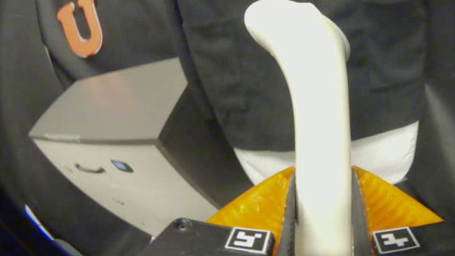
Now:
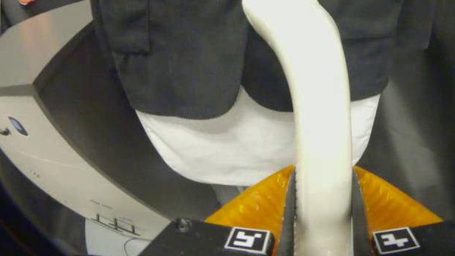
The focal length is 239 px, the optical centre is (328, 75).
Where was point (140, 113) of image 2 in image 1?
[238, 150]
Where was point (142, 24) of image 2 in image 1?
[240, 91]
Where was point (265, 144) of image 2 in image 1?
hidden
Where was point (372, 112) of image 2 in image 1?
[414, 133]
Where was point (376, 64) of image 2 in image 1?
[411, 101]
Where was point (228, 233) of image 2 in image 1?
on the gripper
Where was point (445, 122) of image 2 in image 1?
out of view
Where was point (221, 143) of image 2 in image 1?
hidden
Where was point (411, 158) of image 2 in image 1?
out of view
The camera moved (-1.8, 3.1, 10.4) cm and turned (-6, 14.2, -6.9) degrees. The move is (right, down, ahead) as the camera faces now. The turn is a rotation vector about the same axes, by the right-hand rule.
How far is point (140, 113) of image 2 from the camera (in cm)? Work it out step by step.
In image 1: (238, 150)
Lens distortion: too large to triangulate
Depth by eye ~ 23.3 cm
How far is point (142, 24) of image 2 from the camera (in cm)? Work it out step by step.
In image 1: (240, 91)
Lens distortion: too large to triangulate
Depth by eye ~ 18.2 cm
